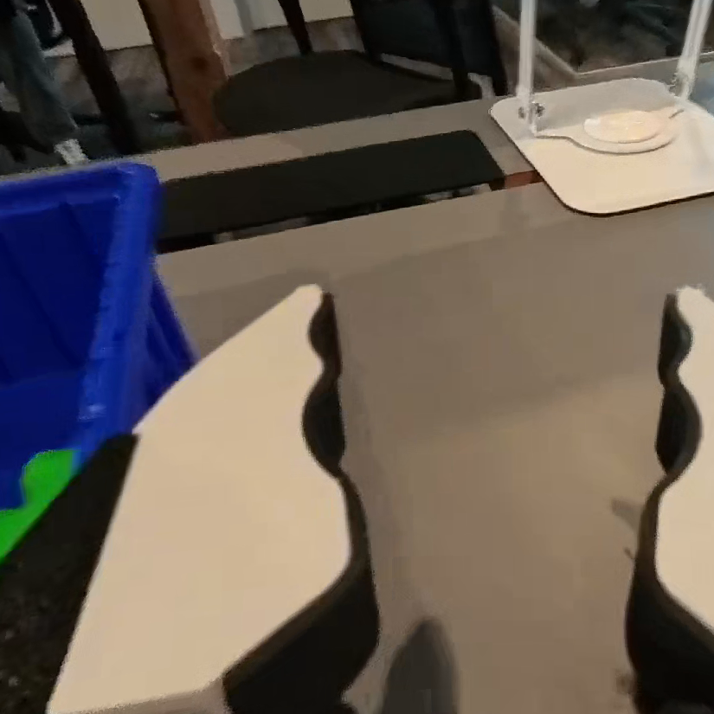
Of pixel (30, 176) and pixel (652, 518), which sits deeper in the scene?
pixel (30, 176)
So how much further back is pixel (99, 492) than pixel (684, 606), then (inches)? Round it.
1
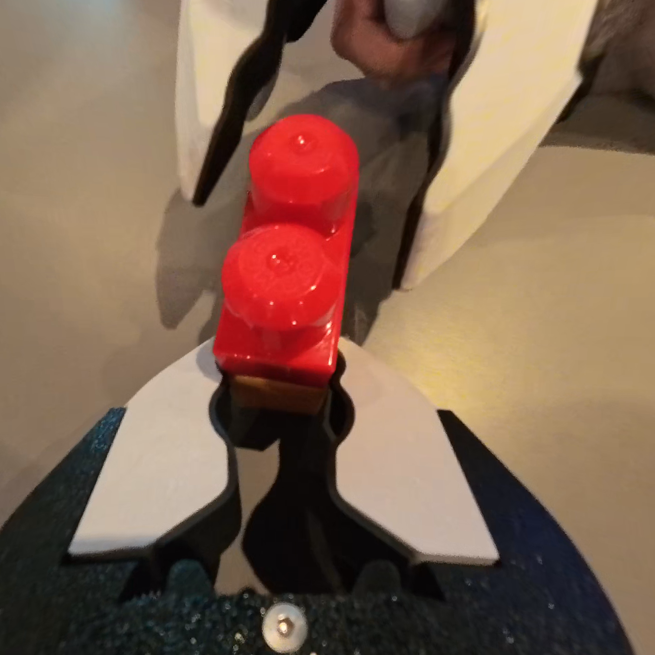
Of pixel (484, 470) and pixel (522, 273), which sits deeper in the scene?
pixel (522, 273)
So how much further back is pixel (61, 275) than pixel (563, 539), then (inches)? Round it.
4
